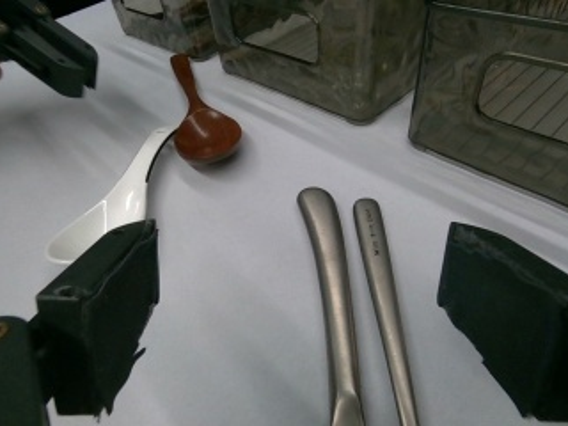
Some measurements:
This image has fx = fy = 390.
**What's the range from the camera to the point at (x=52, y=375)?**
6.2 centimeters.

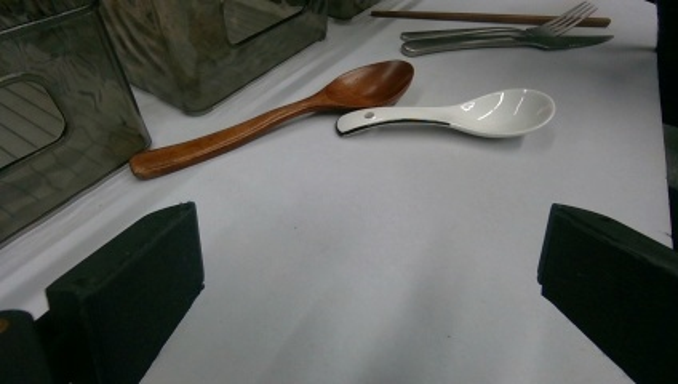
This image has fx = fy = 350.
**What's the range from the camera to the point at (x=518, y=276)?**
15.8 centimeters.

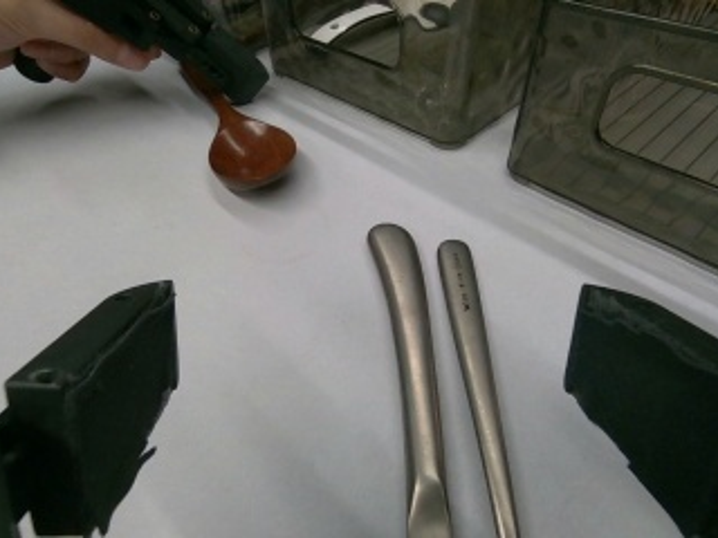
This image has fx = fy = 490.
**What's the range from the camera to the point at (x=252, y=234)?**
21.2 centimeters.

